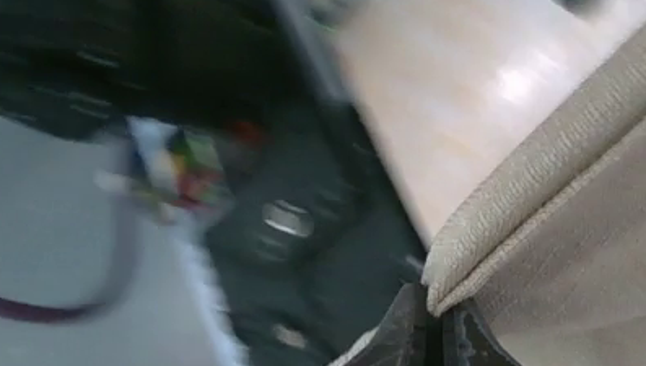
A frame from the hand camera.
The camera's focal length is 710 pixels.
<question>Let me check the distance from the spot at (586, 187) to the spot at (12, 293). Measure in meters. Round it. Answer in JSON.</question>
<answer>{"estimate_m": 0.44}</answer>
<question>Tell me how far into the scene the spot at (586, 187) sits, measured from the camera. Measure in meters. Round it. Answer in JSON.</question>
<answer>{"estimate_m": 0.16}</answer>
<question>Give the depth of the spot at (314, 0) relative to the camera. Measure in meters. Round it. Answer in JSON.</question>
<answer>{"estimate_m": 0.34}</answer>
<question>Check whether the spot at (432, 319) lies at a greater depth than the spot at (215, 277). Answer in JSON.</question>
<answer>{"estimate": false}</answer>
